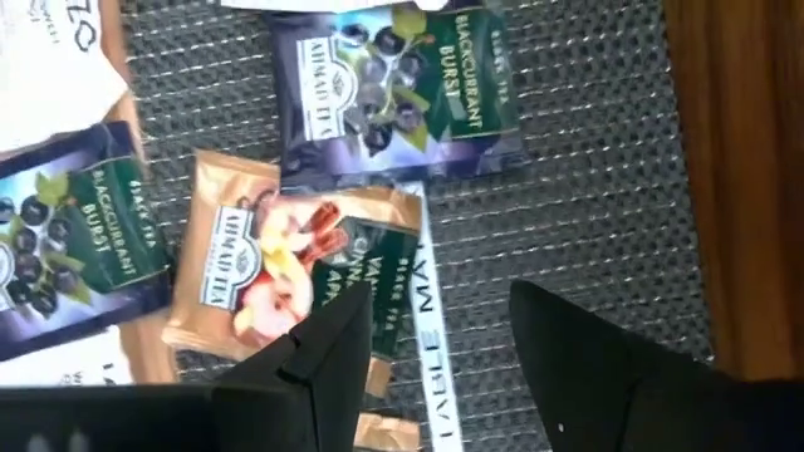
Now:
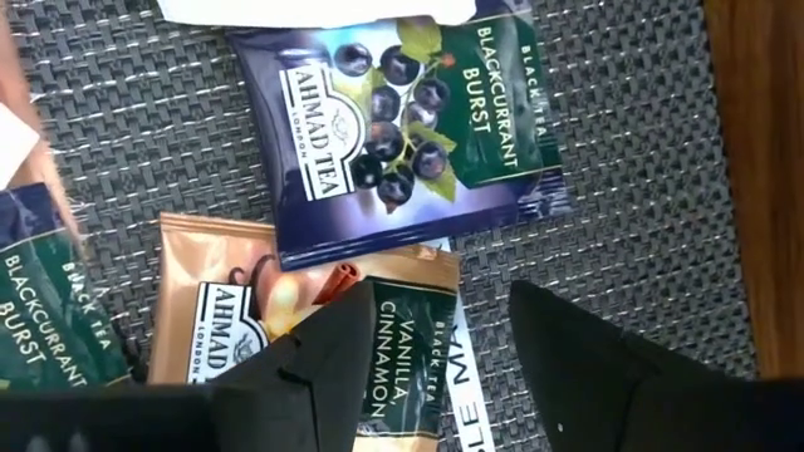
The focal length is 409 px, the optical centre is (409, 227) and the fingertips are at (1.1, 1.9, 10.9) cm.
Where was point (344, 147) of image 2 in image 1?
[340, 100]
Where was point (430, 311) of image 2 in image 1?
[398, 248]
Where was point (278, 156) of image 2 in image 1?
[290, 106]
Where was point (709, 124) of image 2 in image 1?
[666, 102]
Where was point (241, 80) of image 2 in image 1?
[271, 51]
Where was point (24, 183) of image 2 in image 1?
[113, 120]
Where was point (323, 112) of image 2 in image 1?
[326, 72]
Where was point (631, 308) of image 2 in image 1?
[585, 262]
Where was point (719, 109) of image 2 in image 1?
[676, 90]
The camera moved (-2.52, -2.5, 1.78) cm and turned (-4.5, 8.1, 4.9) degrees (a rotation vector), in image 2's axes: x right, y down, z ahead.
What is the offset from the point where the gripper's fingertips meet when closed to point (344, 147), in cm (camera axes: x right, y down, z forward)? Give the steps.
Match in image 1: (340, 100)
Lens distortion: small
With the camera's turn undone = (340, 100) rotated by (4.5, -8.1, -4.9) degrees = (263, 68)
Shift in x = 263 − 344 = -81 px
Pixels from centre = 263 − 409 = -146 px
Depth = (focal length × move right − pixels from centre × move ahead) ÷ shift = (409 × (-2.52) − (-146) × 1.78) ÷ (-81) = (-1030.68 − (-259.88)) ÷ (-81) = -770.8 ÷ (-81) = 9.5 cm
Right of the camera = (x − centre x) × depth ÷ focal length = (344 − 409) × 9.5 ÷ 409 = -1.5 cm
Down from the camera = (y − centre y) × depth ÷ focal length = (147 − 227) × 9.5 ÷ 409 = -1.9 cm
Offset = (right, down, depth) − fingertips = (-1.5, -1.9, 9.5) − (1.1, 1.9, 10.9) = (-2.6, -3.8, -1.4) cm
If I closed now, would that point be between the fingertips? no
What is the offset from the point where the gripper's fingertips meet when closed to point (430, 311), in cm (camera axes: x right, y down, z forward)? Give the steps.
Match in image 1: (398, 248)
Lens distortion: small
With the camera's turn undone = (398, 248) rotated by (4.5, -8.1, -4.9) degrees = (340, 219)
Shift in y = 219 − 311 = -92 px
Pixels from centre = 219 − 227 = -8 px
Depth = (focal length × move down − pixels from centre × move ahead) ÷ shift = (409 × (-2.5) − (-8) × 1.78) ÷ (-92) = (-1022.5 − (-14.24)) ÷ (-92) = -1008.26 ÷ (-92) = 11.0 cm
Right of the camera = (x − centre x) × depth ÷ focal length = (430 − 409) × 11.0 ÷ 409 = 0.6 cm
Down from the camera = (y − centre y) × depth ÷ focal length = (311 − 227) × 11.0 ÷ 409 = 2.3 cm
Offset = (right, down, depth) − fingertips = (0.6, 2.3, 11.0) − (1.1, 1.9, 10.9) = (-0.5, 0.4, 0.1) cm
If I closed now, would that point be between the fingertips? yes
